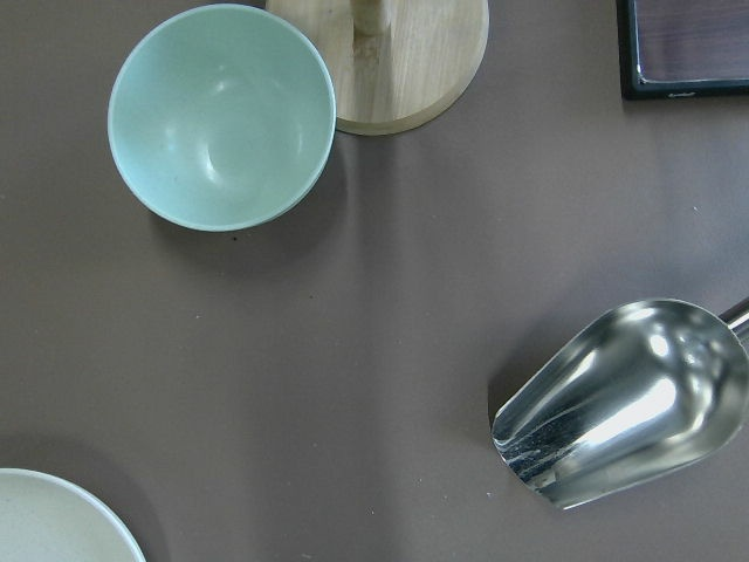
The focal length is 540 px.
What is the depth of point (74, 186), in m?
0.376
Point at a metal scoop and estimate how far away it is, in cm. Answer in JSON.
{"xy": [644, 395], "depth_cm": 31.5}
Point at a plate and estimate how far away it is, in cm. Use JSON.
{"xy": [55, 521], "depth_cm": 35.3}
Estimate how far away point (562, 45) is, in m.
0.359
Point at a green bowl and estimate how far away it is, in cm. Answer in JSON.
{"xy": [222, 123], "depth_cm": 35.9}
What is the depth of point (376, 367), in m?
0.354
